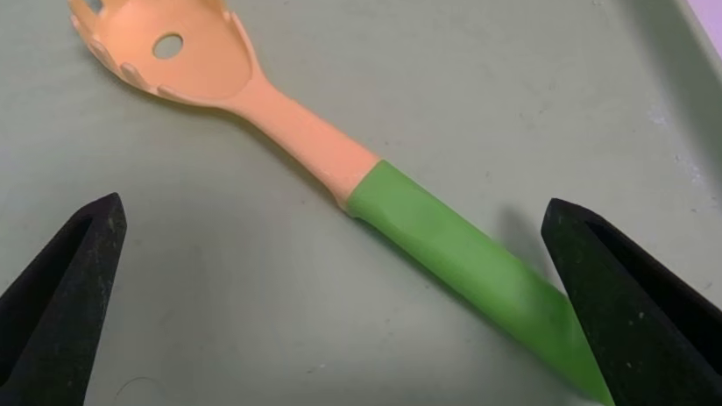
more remote of the point at (x=642, y=359) and the pasta fork at pixel (x=467, y=253) = The pasta fork at pixel (x=467, y=253)
deeper object, the point at (x=255, y=324) vs the point at (x=634, y=12) = The point at (x=634, y=12)
the point at (x=400, y=192) depth (from camera) = 135 millimeters
the pasta fork at pixel (x=467, y=253) to the point at (x=182, y=231) straight line = 73 millimeters
true distance the point at (x=634, y=12) to the point at (x=272, y=101) = 102 millimeters
range to the point at (x=272, y=101) = 146 millimeters
the point at (x=182, y=231) depth from viewpoint = 147 millimeters
